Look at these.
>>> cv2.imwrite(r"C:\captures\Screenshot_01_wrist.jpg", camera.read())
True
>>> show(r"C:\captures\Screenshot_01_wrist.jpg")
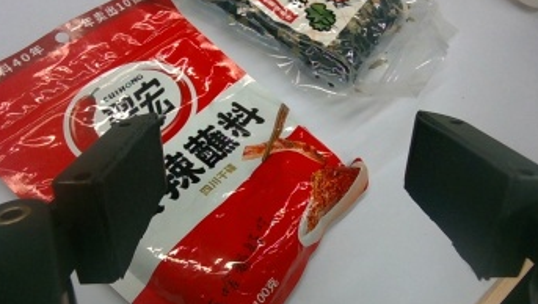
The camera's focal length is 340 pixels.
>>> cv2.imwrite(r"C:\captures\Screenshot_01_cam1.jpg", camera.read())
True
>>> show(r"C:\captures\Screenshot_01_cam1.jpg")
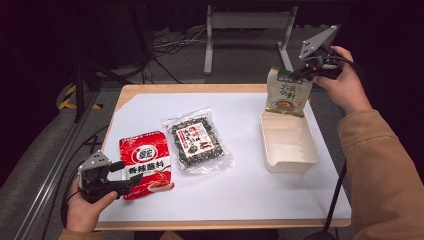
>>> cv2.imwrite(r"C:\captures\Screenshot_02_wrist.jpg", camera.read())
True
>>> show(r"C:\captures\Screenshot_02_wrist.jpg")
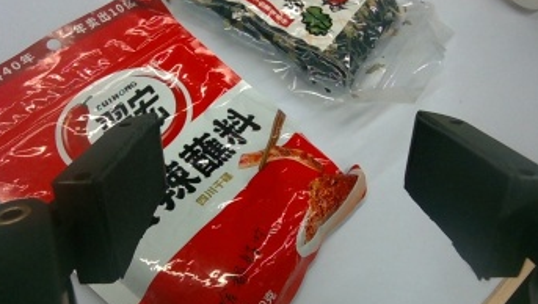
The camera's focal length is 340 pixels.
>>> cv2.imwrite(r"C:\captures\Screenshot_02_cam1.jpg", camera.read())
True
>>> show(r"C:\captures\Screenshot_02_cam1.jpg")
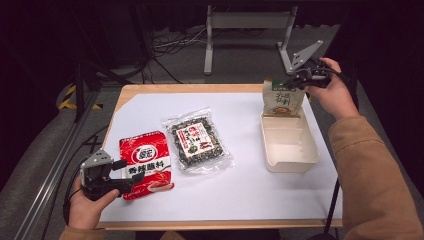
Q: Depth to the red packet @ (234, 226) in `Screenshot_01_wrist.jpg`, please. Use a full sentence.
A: The red packet @ (234, 226) in `Screenshot_01_wrist.jpg` appears at a camera distance of 6.9 in.
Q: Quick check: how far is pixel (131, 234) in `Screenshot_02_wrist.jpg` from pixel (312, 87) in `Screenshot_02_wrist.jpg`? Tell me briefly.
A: From pixel (131, 234) in `Screenshot_02_wrist.jpg` to pixel (312, 87) in `Screenshot_02_wrist.jpg` it is 7.2 in.
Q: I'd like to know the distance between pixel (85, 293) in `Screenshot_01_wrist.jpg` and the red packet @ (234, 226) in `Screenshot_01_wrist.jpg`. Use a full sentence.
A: The 3D distance between pixel (85, 293) in `Screenshot_01_wrist.jpg` and the red packet @ (234, 226) in `Screenshot_01_wrist.jpg` comes to 3.0 in.
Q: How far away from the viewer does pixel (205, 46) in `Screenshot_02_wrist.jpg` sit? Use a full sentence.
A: Along the camera's viewing axis, pixel (205, 46) in `Screenshot_02_wrist.jpg` is 9.9 in out.
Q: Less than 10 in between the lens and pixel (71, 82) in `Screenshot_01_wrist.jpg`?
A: Yes
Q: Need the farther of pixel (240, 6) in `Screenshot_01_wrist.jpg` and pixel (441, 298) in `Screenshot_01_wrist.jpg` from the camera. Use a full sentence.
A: Seen from the camera, of pixel (240, 6) in `Screenshot_01_wrist.jpg` and pixel (441, 298) in `Screenshot_01_wrist.jpg` the further one is pixel (240, 6) in `Screenshot_01_wrist.jpg`.
